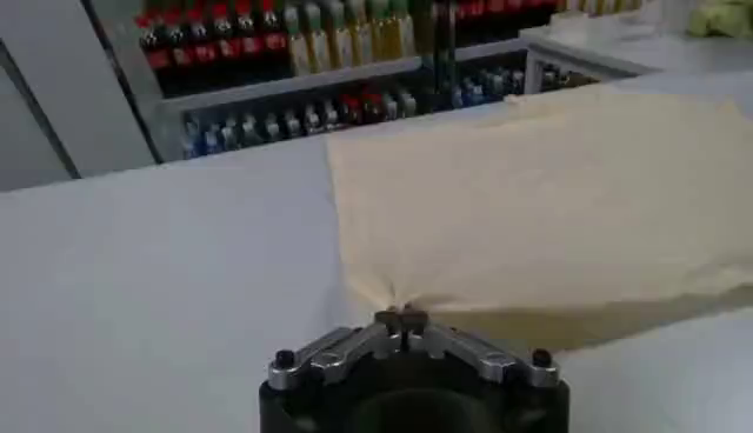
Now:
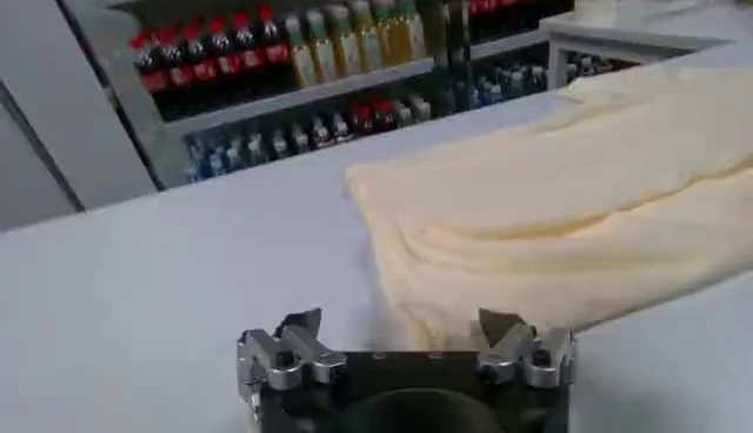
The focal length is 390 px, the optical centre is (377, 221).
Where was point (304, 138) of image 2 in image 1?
[295, 122]
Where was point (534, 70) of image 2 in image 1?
[515, 74]
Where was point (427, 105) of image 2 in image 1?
[413, 100]
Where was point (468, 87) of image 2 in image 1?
[452, 87]
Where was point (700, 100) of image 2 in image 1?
[616, 121]
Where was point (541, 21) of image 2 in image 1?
[521, 31]
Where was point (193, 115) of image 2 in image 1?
[192, 94]
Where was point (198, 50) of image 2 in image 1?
[201, 32]
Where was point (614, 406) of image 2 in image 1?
[472, 321]
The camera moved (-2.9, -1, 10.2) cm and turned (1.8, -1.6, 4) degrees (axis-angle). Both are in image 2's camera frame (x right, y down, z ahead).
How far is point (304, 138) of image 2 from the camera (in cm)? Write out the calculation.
In image 1: (295, 122)
Lens distortion: small
With the camera's turn undone = (295, 122) rotated by (-1.8, 1.6, -4) degrees = (301, 141)
Shift in x = 301 - 304 = -3 px, too small to triangulate
Depth ~ 128.6 cm
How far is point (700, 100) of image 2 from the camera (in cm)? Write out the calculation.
In image 1: (616, 121)
Lens distortion: small
With the camera's turn undone = (616, 121) rotated by (-1.8, 1.6, -4) degrees = (622, 115)
Shift in x = 622 - 700 = -78 px
Pixels from centre = 622 - 377 = 245 px
Depth = (focal length * move right - pixels from centre * move ahead) / shift = (390 * (-2.9) - 245 * 10.2) / (-78) = (-1131 - 2499) / (-78) = -3630 / (-78) = 46.5 cm
